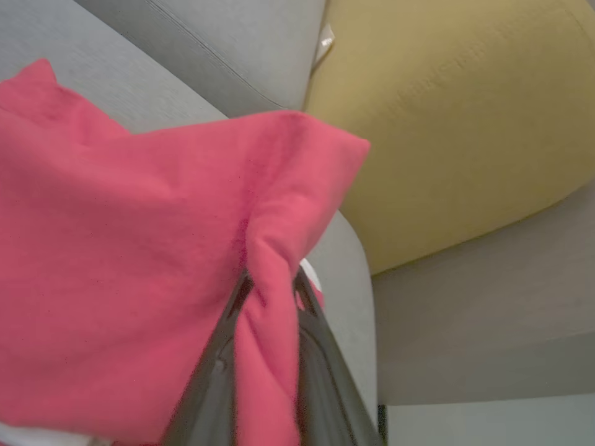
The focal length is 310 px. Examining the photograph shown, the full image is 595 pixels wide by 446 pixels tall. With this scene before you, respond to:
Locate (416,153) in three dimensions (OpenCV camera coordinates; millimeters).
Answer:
(156, -90, 428)

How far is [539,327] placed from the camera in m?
0.414

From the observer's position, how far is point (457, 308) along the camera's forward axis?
502 millimetres

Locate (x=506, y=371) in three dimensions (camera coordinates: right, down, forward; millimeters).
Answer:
(335, 239, 494)

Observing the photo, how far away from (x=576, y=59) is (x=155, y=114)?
447 millimetres

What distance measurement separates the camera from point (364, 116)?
0.431 m

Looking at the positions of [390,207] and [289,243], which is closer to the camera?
[289,243]

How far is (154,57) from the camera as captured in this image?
0.410 meters

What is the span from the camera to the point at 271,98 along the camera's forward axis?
0.507 metres

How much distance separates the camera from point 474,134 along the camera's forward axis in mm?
399

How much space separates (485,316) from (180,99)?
506 mm

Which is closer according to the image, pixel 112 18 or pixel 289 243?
pixel 289 243

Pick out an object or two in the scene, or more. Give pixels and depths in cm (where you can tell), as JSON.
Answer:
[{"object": "red garment", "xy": [57, 247]}, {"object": "yellow backrest", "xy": [465, 124], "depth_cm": 39.3}]

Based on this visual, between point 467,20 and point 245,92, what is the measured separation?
0.953ft

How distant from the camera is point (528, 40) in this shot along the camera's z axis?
345mm

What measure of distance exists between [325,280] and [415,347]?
0.284 meters

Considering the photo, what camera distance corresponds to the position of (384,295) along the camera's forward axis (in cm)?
61.3

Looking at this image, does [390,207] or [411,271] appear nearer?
[390,207]
